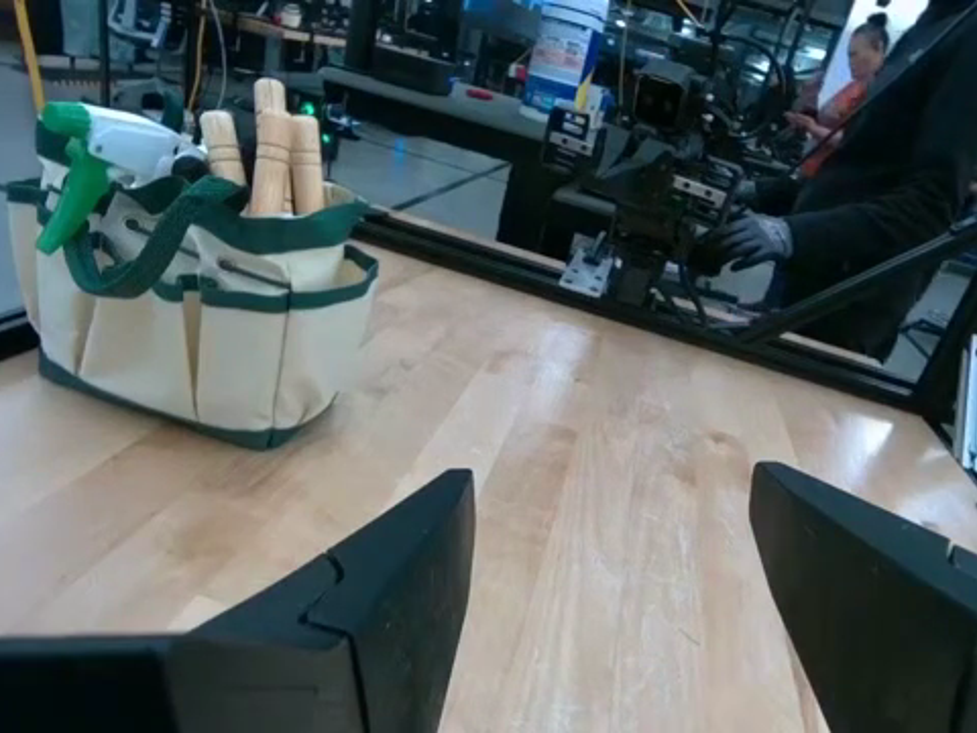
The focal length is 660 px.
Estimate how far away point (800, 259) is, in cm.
86.4
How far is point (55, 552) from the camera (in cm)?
28.6
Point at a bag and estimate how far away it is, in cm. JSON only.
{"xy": [200, 302], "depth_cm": 33.4}
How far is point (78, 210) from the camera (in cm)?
32.6
